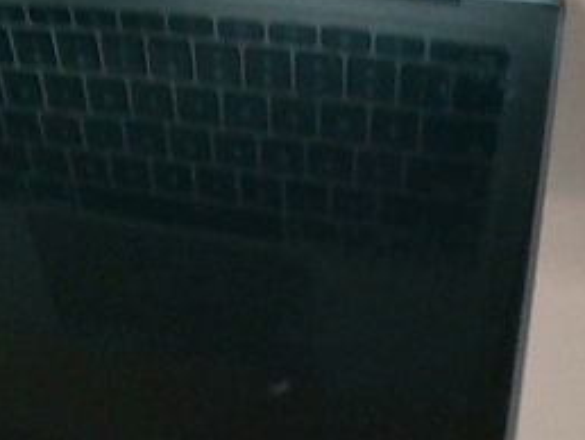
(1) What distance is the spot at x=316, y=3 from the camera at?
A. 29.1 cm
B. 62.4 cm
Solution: A.
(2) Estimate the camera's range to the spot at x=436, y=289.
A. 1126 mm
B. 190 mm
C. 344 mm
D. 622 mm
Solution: B.
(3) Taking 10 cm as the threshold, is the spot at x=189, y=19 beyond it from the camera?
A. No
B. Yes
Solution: B.
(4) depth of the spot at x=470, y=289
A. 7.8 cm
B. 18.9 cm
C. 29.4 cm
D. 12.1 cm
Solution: B.
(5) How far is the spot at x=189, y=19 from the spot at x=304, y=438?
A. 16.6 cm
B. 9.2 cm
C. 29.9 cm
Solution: A.
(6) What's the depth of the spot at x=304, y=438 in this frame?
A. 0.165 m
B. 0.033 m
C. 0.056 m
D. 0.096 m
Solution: A.
